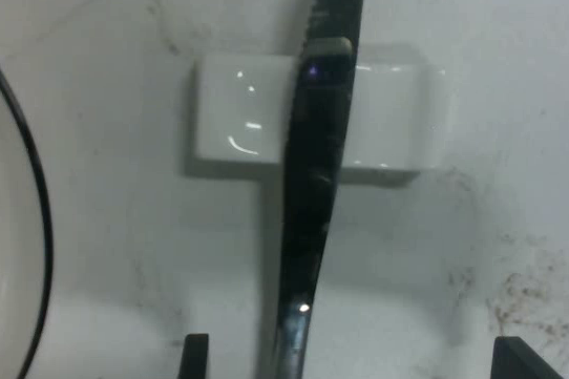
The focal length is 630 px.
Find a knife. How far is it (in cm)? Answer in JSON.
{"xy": [325, 74], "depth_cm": 18.3}
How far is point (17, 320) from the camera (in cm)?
20.3
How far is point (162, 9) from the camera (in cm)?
19.9
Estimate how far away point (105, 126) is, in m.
0.204
